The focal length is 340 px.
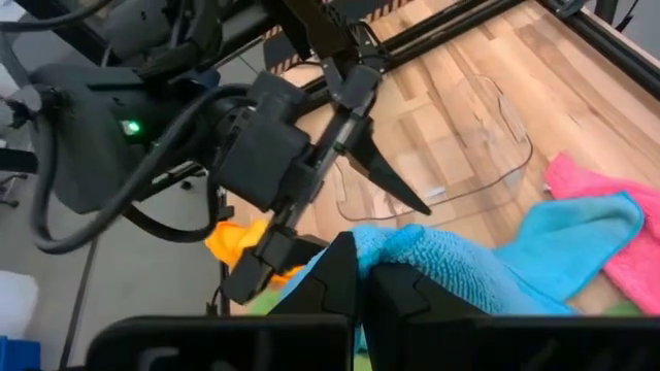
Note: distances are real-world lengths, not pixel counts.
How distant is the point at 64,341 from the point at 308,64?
231.4cm

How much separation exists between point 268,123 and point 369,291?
0.488 feet

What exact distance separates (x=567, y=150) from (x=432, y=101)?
23.9 cm

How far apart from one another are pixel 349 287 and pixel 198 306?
185.6 centimetres

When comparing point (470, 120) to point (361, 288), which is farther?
point (470, 120)

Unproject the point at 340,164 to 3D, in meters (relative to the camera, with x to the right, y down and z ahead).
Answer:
(0.026, -0.046, 0.647)

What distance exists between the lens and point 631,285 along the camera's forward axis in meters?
0.36

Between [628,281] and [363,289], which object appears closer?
[363,289]

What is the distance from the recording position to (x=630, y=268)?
37.2 centimetres

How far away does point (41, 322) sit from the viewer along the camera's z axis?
2219 millimetres

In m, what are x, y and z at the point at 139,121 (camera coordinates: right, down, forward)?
(-0.108, -0.039, 0.191)

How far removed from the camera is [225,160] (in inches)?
8.50

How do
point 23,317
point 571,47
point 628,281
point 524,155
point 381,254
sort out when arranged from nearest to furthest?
point 381,254, point 628,281, point 524,155, point 571,47, point 23,317

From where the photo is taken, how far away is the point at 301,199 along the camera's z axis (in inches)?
9.26

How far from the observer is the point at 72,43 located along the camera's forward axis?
529mm

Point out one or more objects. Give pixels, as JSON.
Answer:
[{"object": "clear plastic tray", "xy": [476, 155]}]

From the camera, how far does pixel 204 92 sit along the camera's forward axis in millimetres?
250

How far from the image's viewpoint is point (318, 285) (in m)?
0.07
